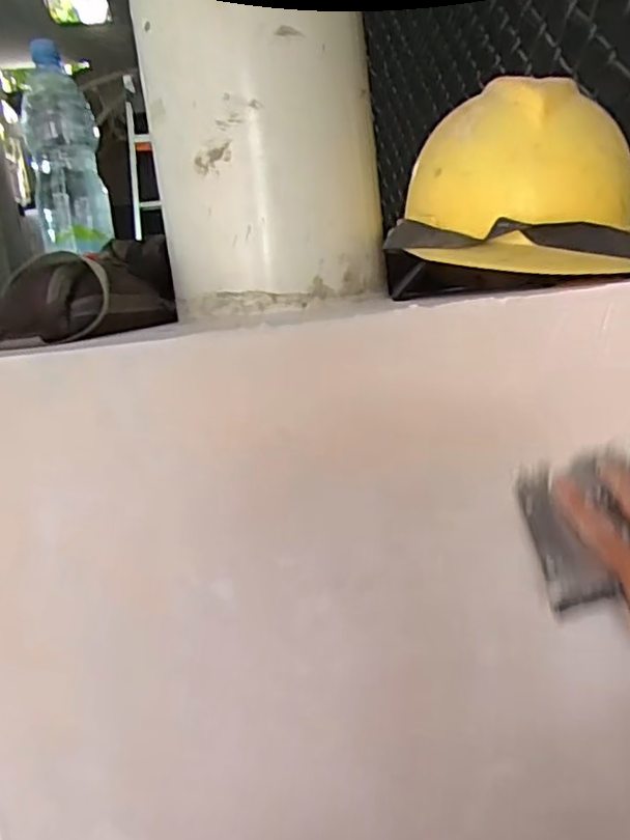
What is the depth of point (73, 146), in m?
0.765
